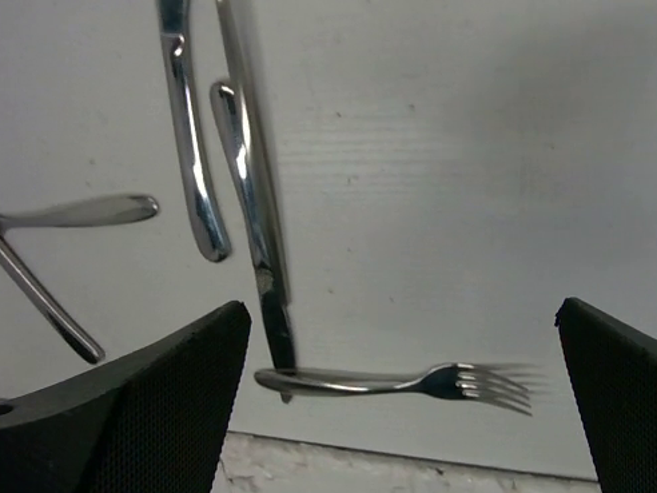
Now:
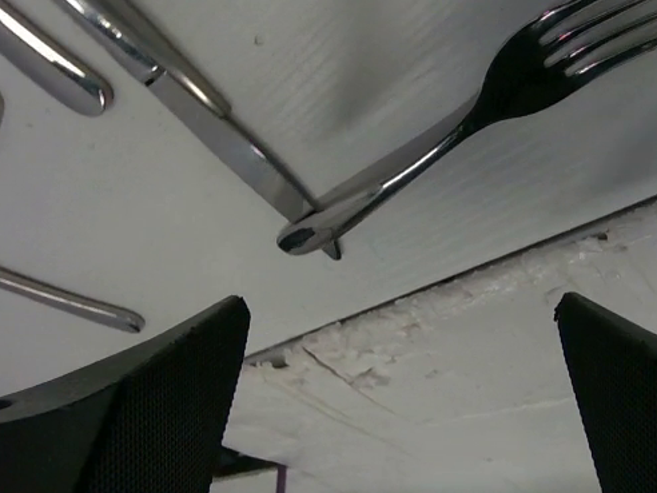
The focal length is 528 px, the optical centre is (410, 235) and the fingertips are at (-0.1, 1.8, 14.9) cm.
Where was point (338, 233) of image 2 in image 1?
[296, 389]
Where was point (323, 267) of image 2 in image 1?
[272, 402]
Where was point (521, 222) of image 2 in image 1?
[403, 440]
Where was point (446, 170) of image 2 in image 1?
[381, 397]
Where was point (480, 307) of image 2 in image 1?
[351, 475]
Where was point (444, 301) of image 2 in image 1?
[333, 460]
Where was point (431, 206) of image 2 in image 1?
[359, 406]
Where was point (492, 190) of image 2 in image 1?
[397, 417]
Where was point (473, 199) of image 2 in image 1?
[384, 416]
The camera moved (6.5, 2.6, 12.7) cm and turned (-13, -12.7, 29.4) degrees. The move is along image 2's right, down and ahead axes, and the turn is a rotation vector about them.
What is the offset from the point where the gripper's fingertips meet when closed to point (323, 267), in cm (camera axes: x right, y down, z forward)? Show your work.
Same point in image 1: (272, 402)
Lens distortion: small
Corrected for the turn = (272, 402) rotated by (13, 12.7, -29.4) degrees = (455, 294)
Shift in x = 455 - 323 = 132 px
Pixels from centre = 455 - 410 = 45 px
Depth = (focal length * move right - pixels from centre * move ahead) / shift = (528 * 6.5 - 45 * 12.7) / 132 = (3432 - 571.5) / 132 = 2860.5 / 132 = 21.7 cm
Right of the camera = (x - centre x) * depth / focal length = (323 - 410) * 21.7 / 528 = -3.6 cm
Down from the camera = (y - centre y) * depth / focal length = (267 - 235) * 21.7 / 528 = 1.3 cm
Offset = (right, down, depth) - fingertips = (-3.6, 1.3, 21.7) - (-0.1, 1.8, 14.9) = (-3.5, -0.5, 6.8) cm
If I closed now, would that point be between the fingertips? no
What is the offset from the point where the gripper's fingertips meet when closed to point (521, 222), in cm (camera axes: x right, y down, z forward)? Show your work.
Same point in image 1: (403, 440)
Lens distortion: small
Corrected for the turn = (403, 440) rotated by (13, 12.7, -29.4) degrees = (585, 270)
Shift in x = 585 - 521 = 64 px
Pixels from centre = 585 - 410 = 175 px
Depth = (focal length * move right - pixels from centre * move ahead) / shift = (528 * 6.5 - 175 * 12.7) / 64 = (3432 - 2222.5) / 64 = 1209.5 / 64 = 18.9 cm
Right of the camera = (x - centre x) * depth / focal length = (521 - 410) * 18.9 / 528 = 4.0 cm
Down from the camera = (y - centre y) * depth / focal length = (222 - 235) * 18.9 / 528 = -0.5 cm
Offset = (right, down, depth) - fingertips = (4.0, -0.5, 18.9) - (-0.1, 1.8, 14.9) = (4.1, -2.3, 4.0) cm
If I closed now, would that point be between the fingertips? no
